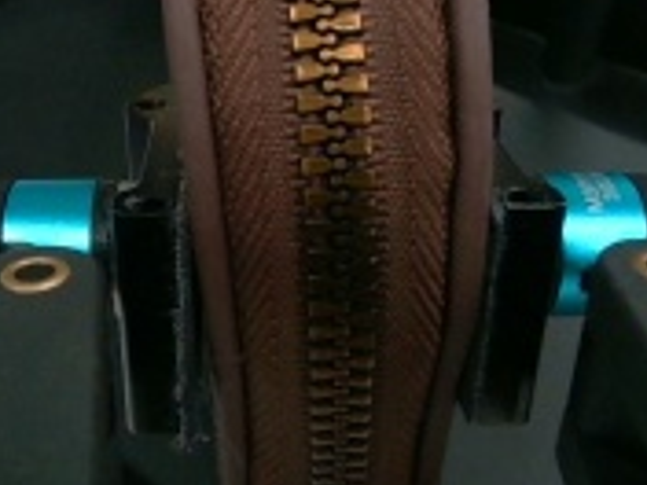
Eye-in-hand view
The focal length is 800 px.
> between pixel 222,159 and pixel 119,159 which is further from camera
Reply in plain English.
That's pixel 119,159.
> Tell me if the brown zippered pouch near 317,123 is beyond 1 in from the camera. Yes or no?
Yes
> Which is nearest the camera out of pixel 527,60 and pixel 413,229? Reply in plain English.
I'd say pixel 413,229.
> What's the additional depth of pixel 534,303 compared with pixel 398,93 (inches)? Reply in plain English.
Around 0.9 in deeper.
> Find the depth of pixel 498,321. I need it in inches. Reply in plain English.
About 3.5 in.
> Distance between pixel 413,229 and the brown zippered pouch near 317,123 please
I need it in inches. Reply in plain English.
Straight line: 0.5 in.
